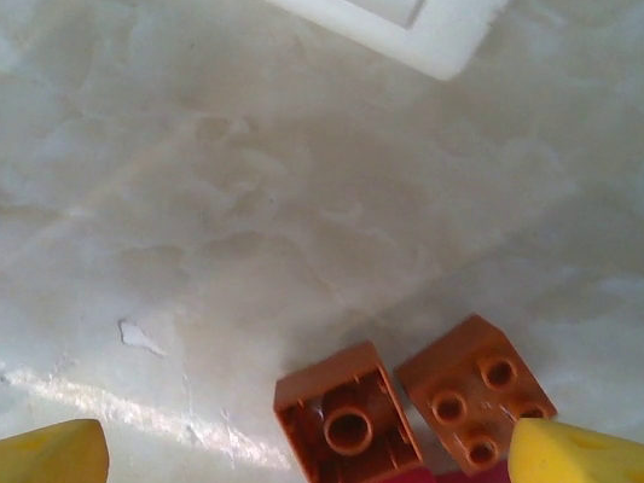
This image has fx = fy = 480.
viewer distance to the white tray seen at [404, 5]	0.103 m.
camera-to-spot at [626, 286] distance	0.150 m.
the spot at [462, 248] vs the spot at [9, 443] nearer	The spot at [9, 443].
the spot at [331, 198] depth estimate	0.143 m.
